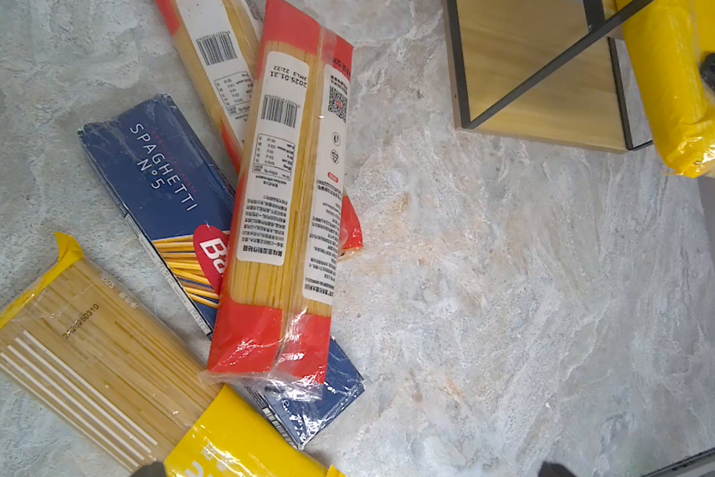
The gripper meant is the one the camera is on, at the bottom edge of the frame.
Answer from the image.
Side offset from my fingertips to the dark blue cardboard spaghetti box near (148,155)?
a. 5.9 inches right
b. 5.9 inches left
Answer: b
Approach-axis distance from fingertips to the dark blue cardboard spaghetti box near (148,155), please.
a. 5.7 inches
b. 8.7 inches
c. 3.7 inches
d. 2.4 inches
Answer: b
